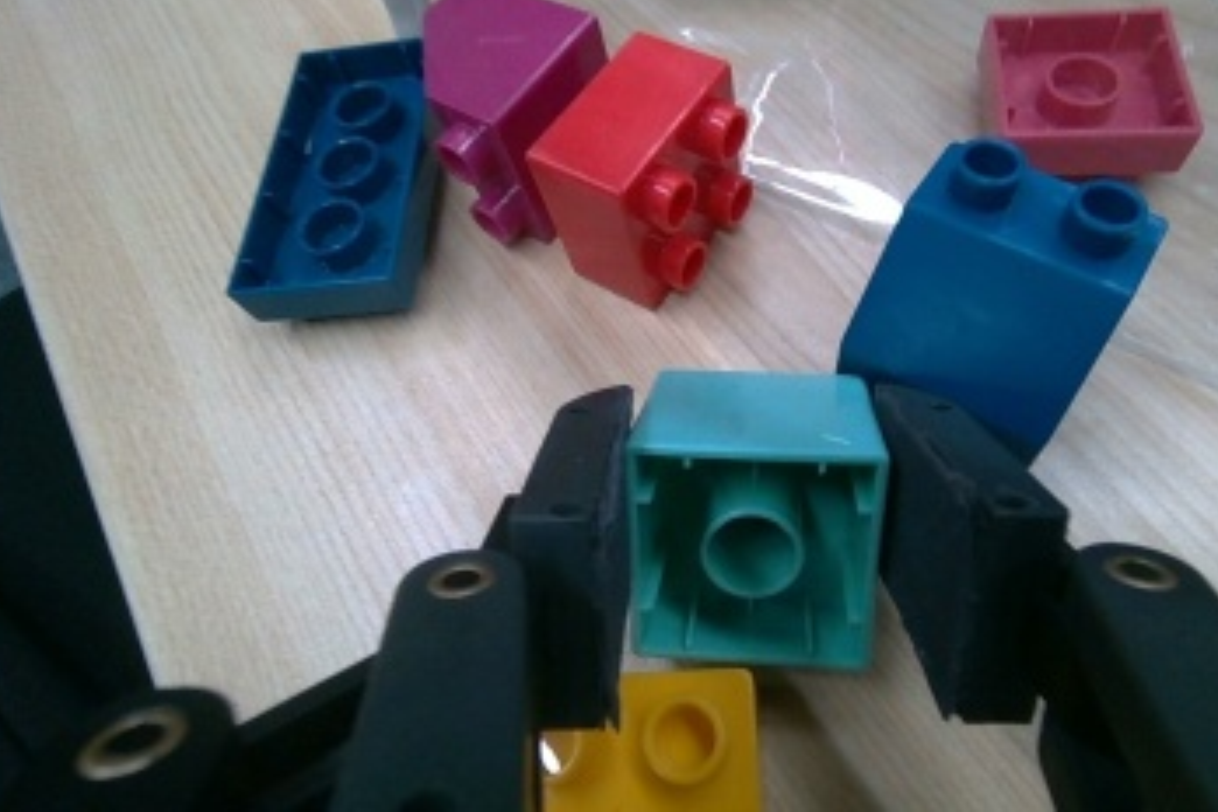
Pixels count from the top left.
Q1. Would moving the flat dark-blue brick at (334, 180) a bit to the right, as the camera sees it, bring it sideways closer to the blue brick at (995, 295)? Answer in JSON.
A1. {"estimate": "yes"}

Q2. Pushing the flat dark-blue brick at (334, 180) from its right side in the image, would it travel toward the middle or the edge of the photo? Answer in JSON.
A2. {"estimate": "the edge"}

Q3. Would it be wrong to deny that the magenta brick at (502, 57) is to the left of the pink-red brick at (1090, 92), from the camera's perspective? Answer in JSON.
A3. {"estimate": "yes"}

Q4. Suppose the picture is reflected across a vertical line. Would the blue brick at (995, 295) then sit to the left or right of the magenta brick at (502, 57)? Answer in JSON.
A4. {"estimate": "left"}

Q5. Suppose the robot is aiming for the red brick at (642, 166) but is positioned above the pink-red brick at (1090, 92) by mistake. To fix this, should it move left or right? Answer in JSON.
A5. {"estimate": "left"}

